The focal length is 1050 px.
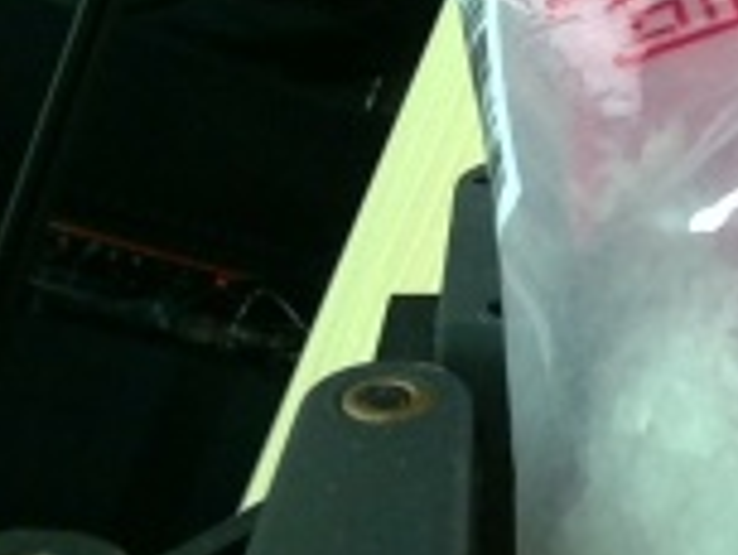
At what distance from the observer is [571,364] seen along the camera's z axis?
8.3 centimetres

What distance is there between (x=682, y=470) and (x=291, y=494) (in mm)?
26

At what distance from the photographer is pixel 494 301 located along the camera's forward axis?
95mm

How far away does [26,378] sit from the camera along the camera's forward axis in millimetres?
1464

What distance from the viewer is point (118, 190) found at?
5.450ft

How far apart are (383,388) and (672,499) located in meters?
0.023

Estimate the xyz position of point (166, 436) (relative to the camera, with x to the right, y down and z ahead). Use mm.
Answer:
(-272, 221, 1532)

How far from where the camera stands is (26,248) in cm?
112.7

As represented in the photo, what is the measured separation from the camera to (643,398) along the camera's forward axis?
0.075m

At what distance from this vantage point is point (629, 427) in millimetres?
75

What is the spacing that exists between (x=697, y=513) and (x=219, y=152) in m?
1.634

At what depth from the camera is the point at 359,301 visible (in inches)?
19.76

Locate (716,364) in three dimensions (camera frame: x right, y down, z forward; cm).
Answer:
(2.4, 0.6, 7.1)

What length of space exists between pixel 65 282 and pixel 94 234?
0.397 ft

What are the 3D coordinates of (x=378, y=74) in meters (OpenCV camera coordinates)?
(0.022, -0.338, 1.752)

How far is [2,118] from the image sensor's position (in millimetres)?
1640
